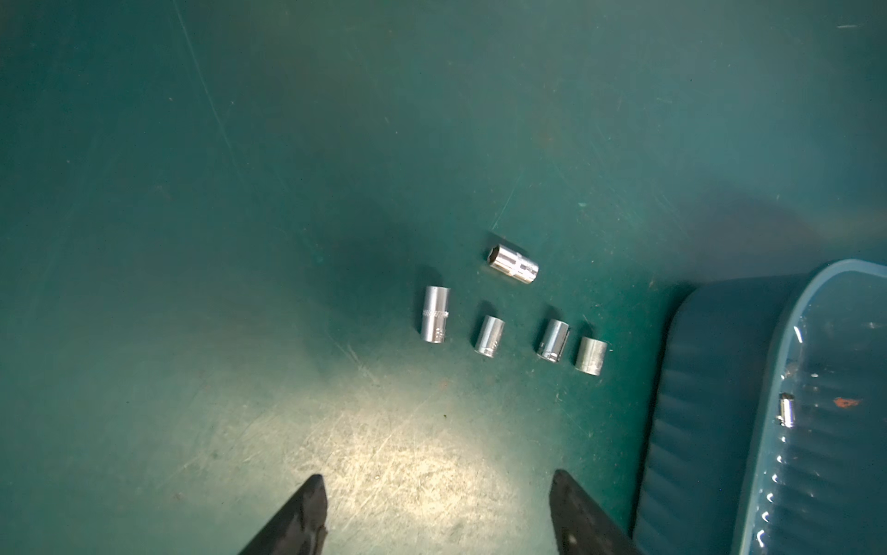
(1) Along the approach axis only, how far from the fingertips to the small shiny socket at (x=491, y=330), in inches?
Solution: 2.8 inches.
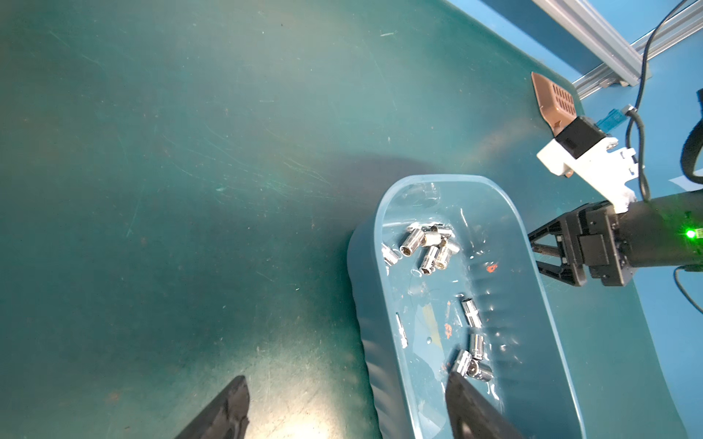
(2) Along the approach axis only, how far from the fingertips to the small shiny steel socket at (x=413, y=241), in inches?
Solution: 5.0 inches.
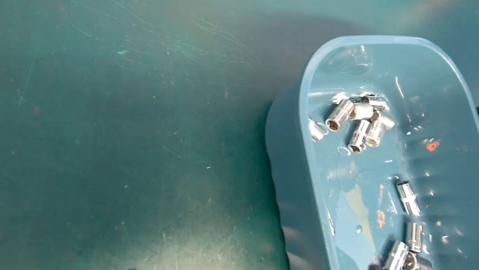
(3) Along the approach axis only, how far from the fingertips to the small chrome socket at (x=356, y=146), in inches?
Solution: 4.6 inches.
